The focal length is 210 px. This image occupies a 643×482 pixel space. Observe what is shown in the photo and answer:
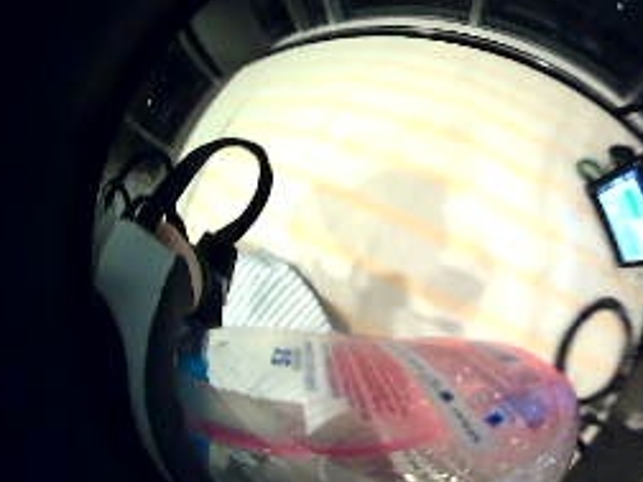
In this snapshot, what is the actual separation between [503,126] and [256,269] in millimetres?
380

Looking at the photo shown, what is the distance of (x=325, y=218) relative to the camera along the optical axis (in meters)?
0.254

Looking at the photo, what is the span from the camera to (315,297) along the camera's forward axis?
0.238 metres

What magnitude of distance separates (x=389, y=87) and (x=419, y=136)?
0.380 feet

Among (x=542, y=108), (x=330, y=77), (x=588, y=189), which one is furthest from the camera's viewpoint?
(x=330, y=77)

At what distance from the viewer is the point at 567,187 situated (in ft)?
0.384

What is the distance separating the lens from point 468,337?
0.519 ft

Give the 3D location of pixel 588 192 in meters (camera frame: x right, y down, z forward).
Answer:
(0.314, -0.073, 0.096)

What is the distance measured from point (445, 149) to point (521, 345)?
0.250m

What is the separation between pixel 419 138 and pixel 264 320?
0.299 m

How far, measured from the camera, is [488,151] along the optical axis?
176 mm

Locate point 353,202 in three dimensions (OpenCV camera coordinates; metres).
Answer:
(0.036, -0.044, 0.241)

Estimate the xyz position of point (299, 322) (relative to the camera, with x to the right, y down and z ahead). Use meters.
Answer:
(-0.031, 0.092, 0.239)

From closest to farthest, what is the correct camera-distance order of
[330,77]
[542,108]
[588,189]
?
[588,189] → [542,108] → [330,77]

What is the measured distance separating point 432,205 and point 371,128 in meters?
0.138

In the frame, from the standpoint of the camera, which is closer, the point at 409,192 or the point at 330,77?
the point at 409,192

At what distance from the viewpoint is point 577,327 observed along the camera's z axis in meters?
0.085

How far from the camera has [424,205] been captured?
0.202m

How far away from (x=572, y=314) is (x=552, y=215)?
0.420 ft

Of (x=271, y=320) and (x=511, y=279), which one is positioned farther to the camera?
(x=271, y=320)

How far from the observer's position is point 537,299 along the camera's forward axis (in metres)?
0.126

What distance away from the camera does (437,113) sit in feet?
0.706
